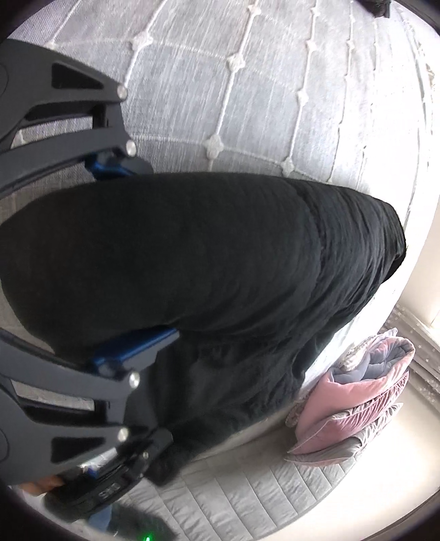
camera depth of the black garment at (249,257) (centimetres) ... 9.1
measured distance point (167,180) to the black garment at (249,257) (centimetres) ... 4.9
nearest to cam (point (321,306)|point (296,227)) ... point (296,227)
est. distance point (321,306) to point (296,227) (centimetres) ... 7.3
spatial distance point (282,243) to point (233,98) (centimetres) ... 10.6
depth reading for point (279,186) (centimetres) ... 10.7
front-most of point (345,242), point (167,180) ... point (167,180)
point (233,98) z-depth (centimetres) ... 10.9
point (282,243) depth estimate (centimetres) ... 9.8
